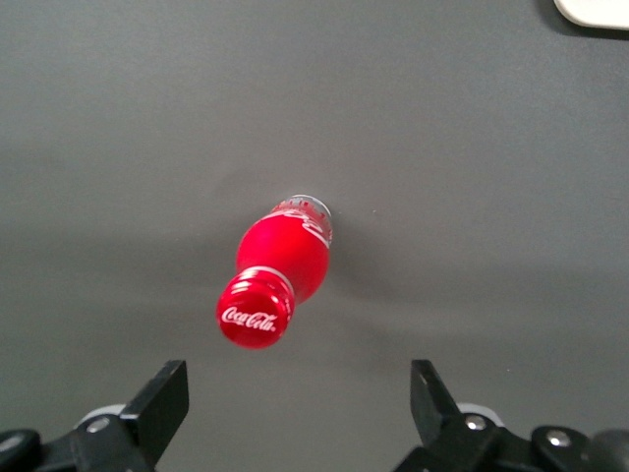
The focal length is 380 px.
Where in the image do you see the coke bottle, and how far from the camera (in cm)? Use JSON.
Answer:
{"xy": [276, 280], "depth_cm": 15.1}

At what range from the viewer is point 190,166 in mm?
315

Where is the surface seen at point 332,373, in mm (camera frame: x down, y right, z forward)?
(125, 13, 346)

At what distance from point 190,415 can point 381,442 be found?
18.5 centimetres

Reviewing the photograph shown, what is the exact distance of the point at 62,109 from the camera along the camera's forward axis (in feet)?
1.019

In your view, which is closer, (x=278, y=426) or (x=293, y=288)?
(x=293, y=288)

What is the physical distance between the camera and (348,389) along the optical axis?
34.9 cm

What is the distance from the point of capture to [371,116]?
302 mm

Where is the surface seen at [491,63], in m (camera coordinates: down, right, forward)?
(-0.134, 0.134, 0.290)

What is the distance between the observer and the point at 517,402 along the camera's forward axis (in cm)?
34.5

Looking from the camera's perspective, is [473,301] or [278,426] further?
[278,426]

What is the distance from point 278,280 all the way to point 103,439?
7.7 centimetres

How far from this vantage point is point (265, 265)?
0.551 ft

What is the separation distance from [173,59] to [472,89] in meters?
0.237

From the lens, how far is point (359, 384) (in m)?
0.347

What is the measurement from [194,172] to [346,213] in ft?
0.433

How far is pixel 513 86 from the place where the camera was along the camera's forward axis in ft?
0.962
